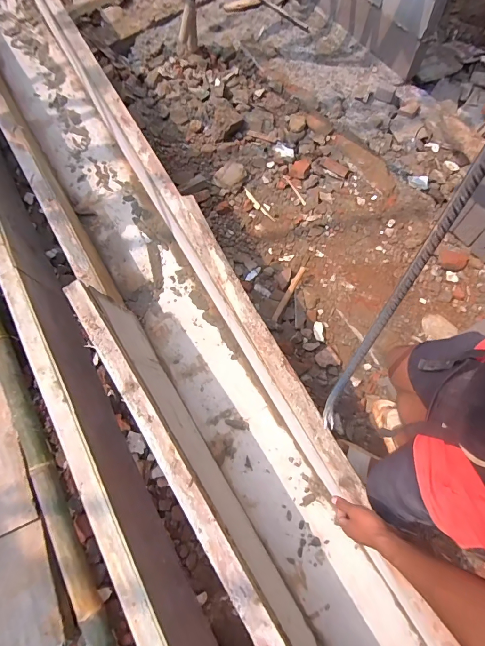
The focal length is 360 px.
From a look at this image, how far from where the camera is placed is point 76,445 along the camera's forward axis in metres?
1.07

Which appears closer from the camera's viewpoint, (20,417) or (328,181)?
(20,417)

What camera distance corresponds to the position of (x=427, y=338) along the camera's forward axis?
145.3cm

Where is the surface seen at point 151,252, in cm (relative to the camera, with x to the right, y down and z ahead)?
(-37.6, -29.8, 156.6)

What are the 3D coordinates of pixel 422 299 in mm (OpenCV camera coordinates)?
(797, -106, 1536)

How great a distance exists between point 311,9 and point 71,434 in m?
2.51

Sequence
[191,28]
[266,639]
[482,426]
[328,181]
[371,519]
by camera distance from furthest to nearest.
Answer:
[191,28], [328,181], [266,639], [371,519], [482,426]

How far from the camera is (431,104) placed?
1943 millimetres

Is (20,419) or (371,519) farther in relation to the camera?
(20,419)

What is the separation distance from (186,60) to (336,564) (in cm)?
247.2

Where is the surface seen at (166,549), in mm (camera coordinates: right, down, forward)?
(-257, 788, 1251)

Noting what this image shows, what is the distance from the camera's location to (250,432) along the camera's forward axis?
4.346ft

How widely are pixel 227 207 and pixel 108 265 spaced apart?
0.62 m

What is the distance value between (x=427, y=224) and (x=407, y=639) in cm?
164.5

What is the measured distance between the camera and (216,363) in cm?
141.4

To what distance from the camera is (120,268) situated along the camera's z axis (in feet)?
5.00

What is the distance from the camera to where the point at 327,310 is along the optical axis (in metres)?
1.53

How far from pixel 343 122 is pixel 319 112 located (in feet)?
0.46

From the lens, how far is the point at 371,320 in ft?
4.80

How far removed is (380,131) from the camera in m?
1.89

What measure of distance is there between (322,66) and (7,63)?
5.222ft

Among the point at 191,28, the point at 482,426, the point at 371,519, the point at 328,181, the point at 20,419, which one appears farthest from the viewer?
the point at 191,28

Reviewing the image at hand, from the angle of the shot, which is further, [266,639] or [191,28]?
[191,28]
